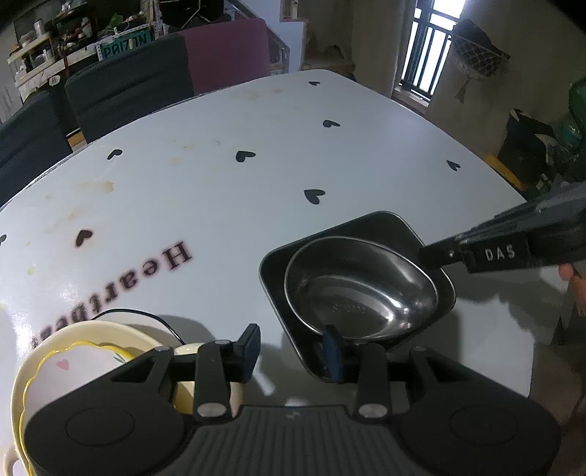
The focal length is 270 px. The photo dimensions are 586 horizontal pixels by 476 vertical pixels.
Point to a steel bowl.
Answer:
(359,289)

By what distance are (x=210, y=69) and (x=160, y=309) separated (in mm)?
1797

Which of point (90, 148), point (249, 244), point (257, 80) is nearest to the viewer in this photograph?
point (249, 244)

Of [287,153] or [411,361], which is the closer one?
[411,361]

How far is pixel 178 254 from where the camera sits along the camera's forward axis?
0.837 feet

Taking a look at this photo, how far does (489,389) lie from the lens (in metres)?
0.057

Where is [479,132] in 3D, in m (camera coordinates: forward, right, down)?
(1.433, 1.325, -0.955)

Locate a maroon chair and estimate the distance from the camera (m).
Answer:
[227, 51], 1.342 m

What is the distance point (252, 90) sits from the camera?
1.511 feet

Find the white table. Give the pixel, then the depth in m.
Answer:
(256,183), 0.310 m

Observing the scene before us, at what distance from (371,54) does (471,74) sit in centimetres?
132.3

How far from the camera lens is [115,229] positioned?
0.267 metres

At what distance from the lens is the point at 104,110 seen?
566 mm

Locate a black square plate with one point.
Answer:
(366,227)

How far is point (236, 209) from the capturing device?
0.945 feet

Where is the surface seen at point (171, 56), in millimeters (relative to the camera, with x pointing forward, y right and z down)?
(582, -365, -635)

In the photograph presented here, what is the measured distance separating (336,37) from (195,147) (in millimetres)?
3011

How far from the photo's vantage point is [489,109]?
1.267 meters

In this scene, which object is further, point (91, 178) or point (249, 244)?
point (91, 178)

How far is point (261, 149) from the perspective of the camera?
1.141 ft

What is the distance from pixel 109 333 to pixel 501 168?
199.5 centimetres
